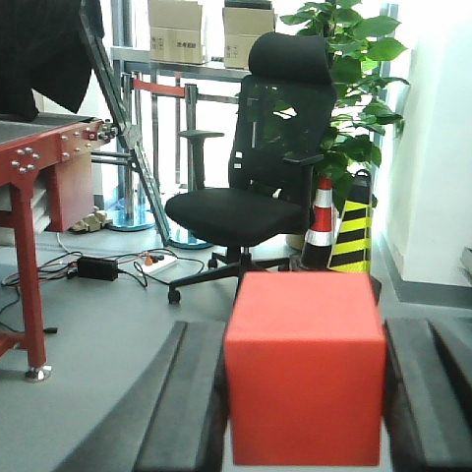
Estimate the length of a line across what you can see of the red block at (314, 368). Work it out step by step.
Physical span ≈ 3.0 cm
Endpoints: (225, 368), (384, 368)
Apparent span = 384 - 225 = 159 px
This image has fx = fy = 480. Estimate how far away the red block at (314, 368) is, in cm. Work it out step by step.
Distance = focal length × physical span / apparent span = 480 × 3.0 / 159 = 9.1 cm
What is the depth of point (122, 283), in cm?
227.6
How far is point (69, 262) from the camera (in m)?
2.424
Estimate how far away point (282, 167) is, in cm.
218.9
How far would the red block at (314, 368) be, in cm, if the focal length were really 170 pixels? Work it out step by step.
Distance = focal length × physical span / apparent span = 170 × 3.0 / 159 = 3.2 cm
